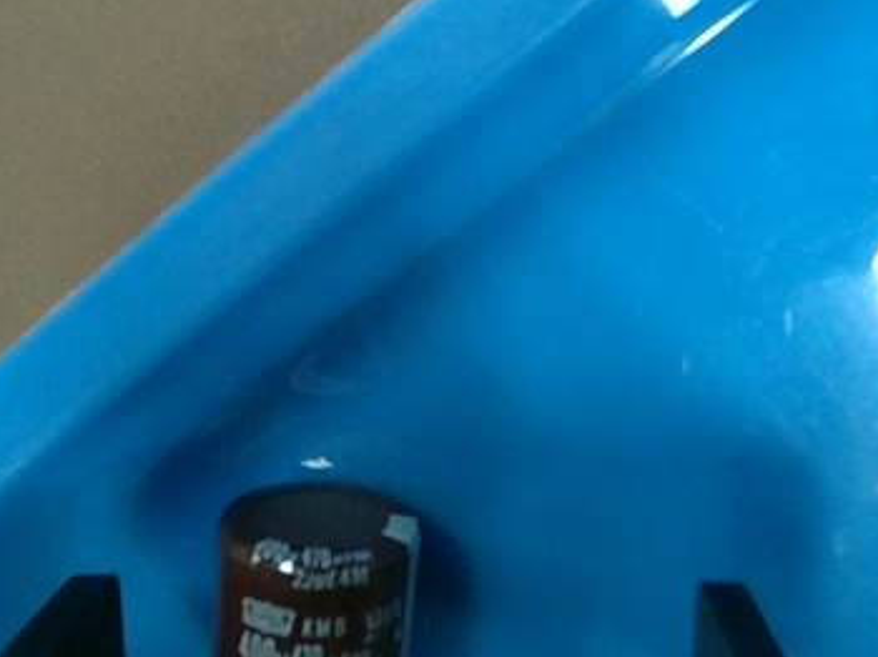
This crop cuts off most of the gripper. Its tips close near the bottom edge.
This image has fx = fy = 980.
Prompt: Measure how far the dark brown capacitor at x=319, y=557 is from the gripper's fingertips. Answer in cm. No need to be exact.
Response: 4 centimetres

